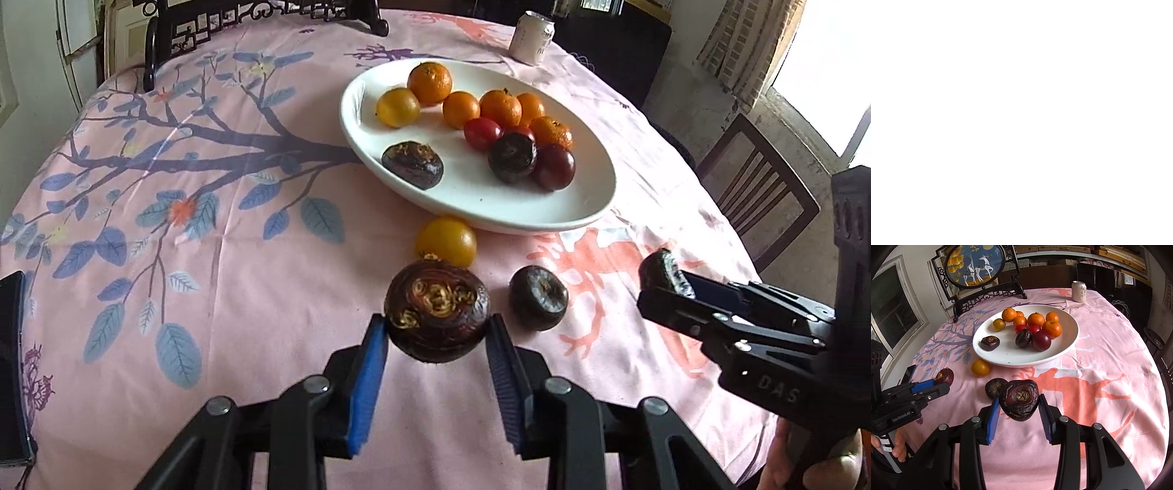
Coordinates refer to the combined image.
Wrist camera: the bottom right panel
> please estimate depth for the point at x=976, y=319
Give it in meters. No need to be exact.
roughly 0.43 meters
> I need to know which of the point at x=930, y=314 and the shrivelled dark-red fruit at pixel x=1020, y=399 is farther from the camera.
the point at x=930, y=314
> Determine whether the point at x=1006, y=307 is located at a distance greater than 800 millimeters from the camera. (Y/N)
N
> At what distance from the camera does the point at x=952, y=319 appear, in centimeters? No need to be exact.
roughly 53 centimeters
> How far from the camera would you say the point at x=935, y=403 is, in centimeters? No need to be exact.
roughly 21 centimeters
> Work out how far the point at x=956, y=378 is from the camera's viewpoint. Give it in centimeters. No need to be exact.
roughly 24 centimeters
